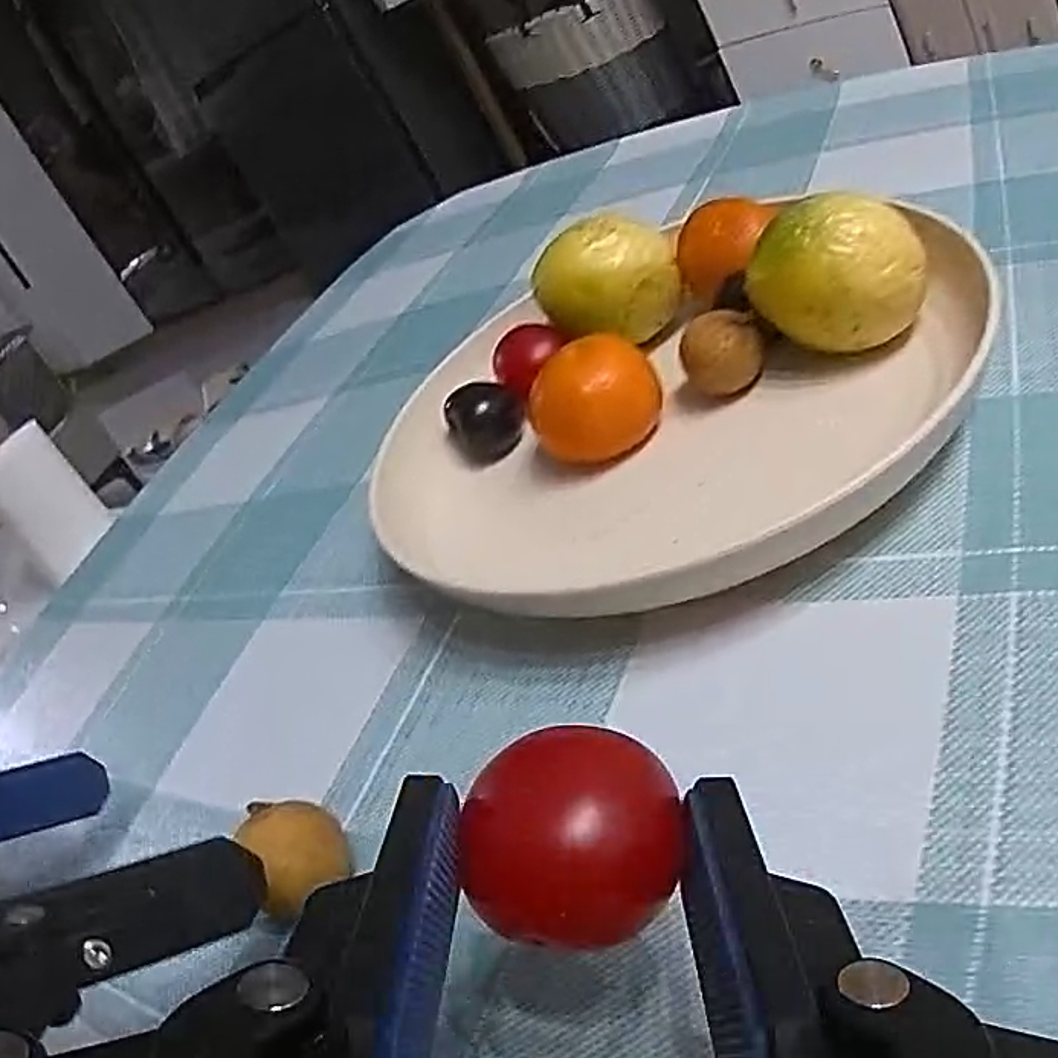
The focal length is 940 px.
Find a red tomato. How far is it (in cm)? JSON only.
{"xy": [568, 837], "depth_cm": 11.6}
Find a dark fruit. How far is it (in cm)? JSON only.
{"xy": [484, 417], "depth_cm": 30.6}
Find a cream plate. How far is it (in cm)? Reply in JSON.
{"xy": [738, 486], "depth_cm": 25.0}
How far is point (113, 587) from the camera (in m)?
0.41
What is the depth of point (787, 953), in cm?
8.3
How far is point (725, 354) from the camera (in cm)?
26.7
